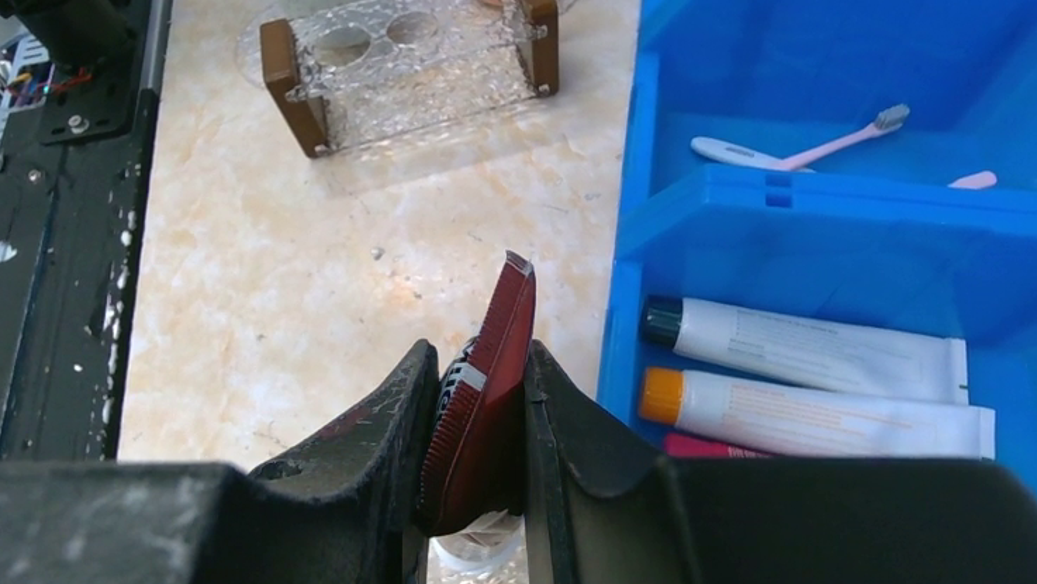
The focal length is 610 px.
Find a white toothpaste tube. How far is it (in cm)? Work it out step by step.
Pixel: (823, 355)
Edge pixels: (801, 384), (811, 319)
Size in the image = sqrt((811 - 801)^2 + (384 - 319)^2) = 66 px
Physical size: about 3.5 cm
Depth = focal length * physical size / size in the image = 610 * 3.5 / 66 = 32.3 cm
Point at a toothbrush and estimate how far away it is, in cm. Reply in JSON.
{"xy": [889, 120], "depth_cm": 37.9}
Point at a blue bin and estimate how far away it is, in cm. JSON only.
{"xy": [794, 40], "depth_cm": 35.6}
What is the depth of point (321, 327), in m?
0.377
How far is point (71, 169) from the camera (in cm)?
45.7
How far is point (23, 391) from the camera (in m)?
0.372
